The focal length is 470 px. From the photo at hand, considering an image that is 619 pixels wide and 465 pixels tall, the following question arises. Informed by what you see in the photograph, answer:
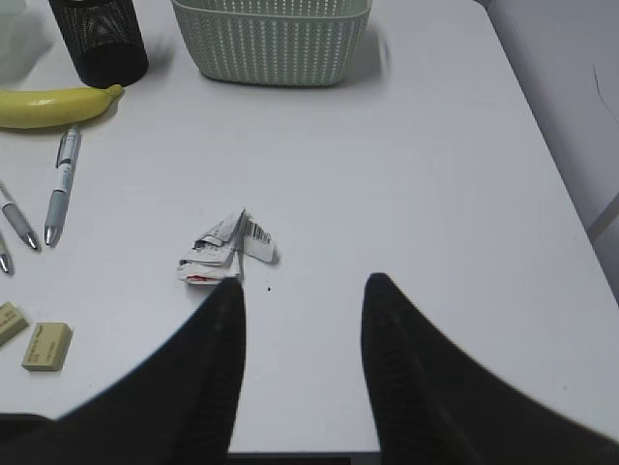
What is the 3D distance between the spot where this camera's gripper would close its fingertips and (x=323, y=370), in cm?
22.3

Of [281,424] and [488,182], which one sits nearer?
[281,424]

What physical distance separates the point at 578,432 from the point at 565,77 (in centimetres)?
52.2

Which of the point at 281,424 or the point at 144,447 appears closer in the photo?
the point at 144,447

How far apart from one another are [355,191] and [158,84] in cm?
24.5

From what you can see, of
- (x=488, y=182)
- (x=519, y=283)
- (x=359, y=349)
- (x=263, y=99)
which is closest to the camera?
(x=359, y=349)

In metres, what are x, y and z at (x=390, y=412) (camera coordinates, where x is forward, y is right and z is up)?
(0.094, 0.016, -0.039)

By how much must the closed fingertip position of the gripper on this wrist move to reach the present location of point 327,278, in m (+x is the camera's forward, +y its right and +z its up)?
(0.250, 0.014, -0.024)

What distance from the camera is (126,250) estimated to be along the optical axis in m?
0.380

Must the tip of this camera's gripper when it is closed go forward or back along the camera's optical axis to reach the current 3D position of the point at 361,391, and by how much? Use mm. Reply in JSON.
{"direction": "forward", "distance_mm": 200}

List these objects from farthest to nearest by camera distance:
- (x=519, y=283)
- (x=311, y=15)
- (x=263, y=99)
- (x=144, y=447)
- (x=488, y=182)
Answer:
1. (x=311, y=15)
2. (x=263, y=99)
3. (x=488, y=182)
4. (x=519, y=283)
5. (x=144, y=447)

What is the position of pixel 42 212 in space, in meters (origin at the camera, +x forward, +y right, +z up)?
(0.401, -0.226, 0.002)

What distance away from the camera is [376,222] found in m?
0.405

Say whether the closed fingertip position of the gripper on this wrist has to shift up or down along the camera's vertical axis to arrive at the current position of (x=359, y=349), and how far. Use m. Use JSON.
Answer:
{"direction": "down", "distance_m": 0.070}

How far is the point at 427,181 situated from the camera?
1.426 ft

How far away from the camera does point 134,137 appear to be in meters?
0.457

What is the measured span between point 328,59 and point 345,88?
4.7 cm

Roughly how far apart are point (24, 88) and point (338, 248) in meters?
0.370

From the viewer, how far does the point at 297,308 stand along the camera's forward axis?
35.5 cm

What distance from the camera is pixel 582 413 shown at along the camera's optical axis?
0.317 m

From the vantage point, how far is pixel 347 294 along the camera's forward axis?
0.363 metres

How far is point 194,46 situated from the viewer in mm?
473

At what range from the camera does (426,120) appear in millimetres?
484

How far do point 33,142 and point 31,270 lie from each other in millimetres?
143

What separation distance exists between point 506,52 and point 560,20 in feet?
0.224

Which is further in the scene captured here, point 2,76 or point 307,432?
point 2,76

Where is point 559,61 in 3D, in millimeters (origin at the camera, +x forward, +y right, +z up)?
(510, 264, 163)
